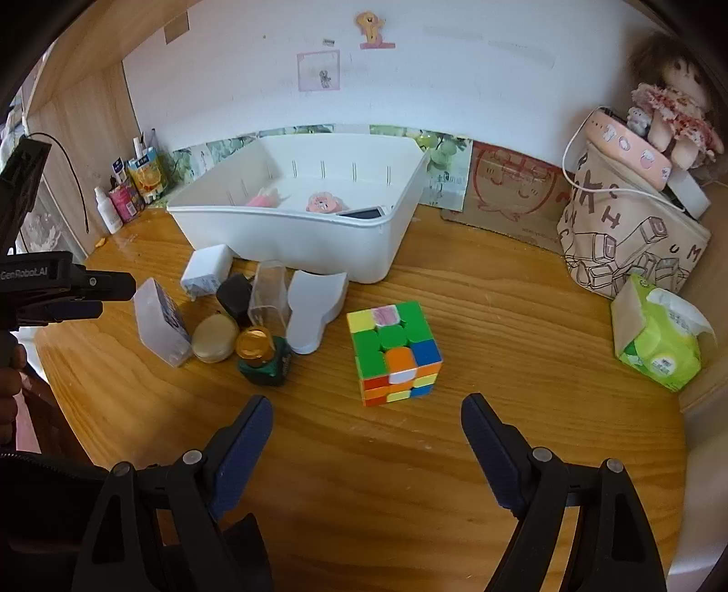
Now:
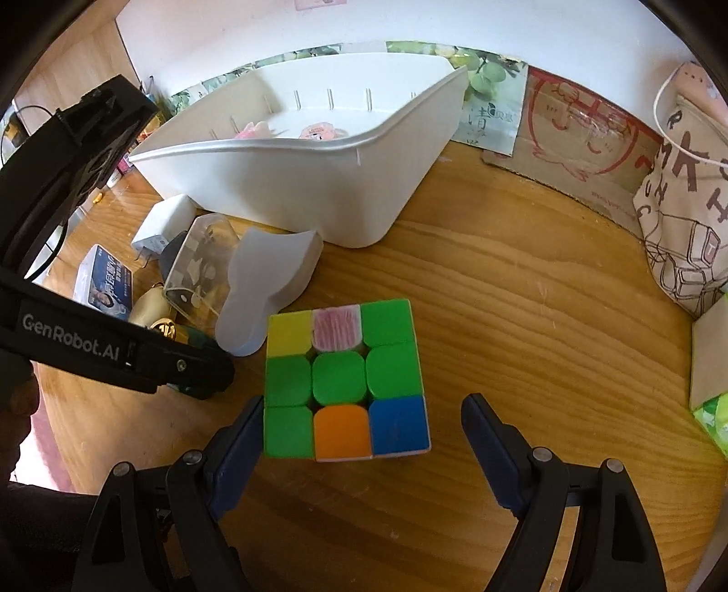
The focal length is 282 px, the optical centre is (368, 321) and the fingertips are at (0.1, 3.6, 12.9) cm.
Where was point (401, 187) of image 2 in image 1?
[395, 243]
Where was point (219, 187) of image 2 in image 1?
[256, 241]
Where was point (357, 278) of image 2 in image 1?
[371, 301]
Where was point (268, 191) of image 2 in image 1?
[303, 246]
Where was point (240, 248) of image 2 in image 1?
[294, 284]
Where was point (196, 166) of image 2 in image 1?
[236, 224]
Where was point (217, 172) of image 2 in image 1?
[256, 230]
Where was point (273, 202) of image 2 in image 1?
[306, 254]
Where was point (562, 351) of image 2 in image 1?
[507, 331]
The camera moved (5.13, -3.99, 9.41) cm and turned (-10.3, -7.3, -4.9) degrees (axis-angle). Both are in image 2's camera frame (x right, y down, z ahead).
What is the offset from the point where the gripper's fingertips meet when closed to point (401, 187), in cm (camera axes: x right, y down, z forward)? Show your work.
Match in image 1: (395, 243)
Lens distortion: small
With the camera's turn undone = (395, 243) rotated by (10.3, 7.3, 4.9) degrees = (445, 187)
Shift in x = 445 − 401 = 44 px
Pixels from centre = 445 − 368 = 77 px
Depth = (focal length × move right − pixels from centre × move ahead) / shift = (282 × 5.13 − 77 × 9.41) / 44 = (1446.66 − 724.57) / 44 = 722.09 / 44 = 16.4 cm
Right of the camera ≈ 2.2 cm
Down from the camera ≈ -8.5 cm
From the fingertips = (right, down, depth) − fingertips = (2.2, -8.5, 16.4) − (0.1, 3.6, 12.9) = (2.1, -12.1, 3.5) cm
Between the fingers? no
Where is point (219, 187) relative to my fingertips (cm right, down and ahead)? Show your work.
Match in image 1: (256, 241)
Lens distortion: too large to triangulate
Depth ≈ 17.5 cm
Right of the camera ≈ -11.4 cm
Down from the camera ≈ -10.2 cm
From the fingertips = (right, down, depth) − fingertips = (-11.4, -10.2, 17.5) − (0.1, 3.6, 12.9) = (-11.5, -13.8, 4.6) cm
Between the fingers? no
